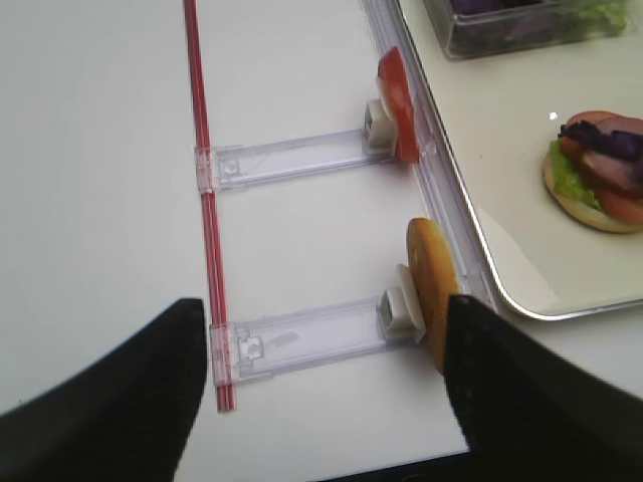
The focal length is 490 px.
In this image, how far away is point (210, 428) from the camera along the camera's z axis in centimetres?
30.4

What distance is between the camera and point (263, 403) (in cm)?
31.0

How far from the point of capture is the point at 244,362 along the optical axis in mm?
321

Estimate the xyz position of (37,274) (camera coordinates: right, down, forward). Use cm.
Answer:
(-20.1, 4.0, 35.1)

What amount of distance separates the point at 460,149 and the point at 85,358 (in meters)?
0.308

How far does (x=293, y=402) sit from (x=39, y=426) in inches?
10.24

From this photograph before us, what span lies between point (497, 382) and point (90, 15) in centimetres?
49.6

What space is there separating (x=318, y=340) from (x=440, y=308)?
10.5cm

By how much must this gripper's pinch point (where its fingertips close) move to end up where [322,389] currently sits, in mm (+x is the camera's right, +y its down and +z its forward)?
(-1, 80, 192)

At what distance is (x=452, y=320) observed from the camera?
4.31 inches

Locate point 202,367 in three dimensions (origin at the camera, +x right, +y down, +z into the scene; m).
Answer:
(-0.028, 0.035, 0.115)

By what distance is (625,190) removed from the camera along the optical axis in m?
0.331

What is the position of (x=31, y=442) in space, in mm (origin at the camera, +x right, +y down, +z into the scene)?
(-36, 28, 61)

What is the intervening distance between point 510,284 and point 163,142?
285 mm

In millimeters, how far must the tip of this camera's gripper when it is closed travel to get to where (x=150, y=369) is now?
47

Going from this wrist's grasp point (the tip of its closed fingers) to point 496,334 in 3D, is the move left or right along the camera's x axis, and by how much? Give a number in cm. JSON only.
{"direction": "right", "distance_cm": 3.2}

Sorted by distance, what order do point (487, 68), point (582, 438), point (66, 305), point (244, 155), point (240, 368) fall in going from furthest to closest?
point (487, 68), point (244, 155), point (66, 305), point (240, 368), point (582, 438)

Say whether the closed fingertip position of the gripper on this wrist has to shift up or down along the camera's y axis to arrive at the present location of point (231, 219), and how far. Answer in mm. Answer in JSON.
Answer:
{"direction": "up", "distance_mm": 27}

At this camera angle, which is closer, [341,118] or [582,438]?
[582,438]

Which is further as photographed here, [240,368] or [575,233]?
[575,233]

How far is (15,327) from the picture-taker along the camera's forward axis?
334mm

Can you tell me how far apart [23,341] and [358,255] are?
23.2cm

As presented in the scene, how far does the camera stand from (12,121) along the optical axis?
0.409 metres

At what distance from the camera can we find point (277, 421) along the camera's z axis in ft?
1.001

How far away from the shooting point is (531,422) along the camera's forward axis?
7.5 cm

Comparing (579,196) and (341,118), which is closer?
(579,196)

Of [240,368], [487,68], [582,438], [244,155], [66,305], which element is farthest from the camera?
[487,68]
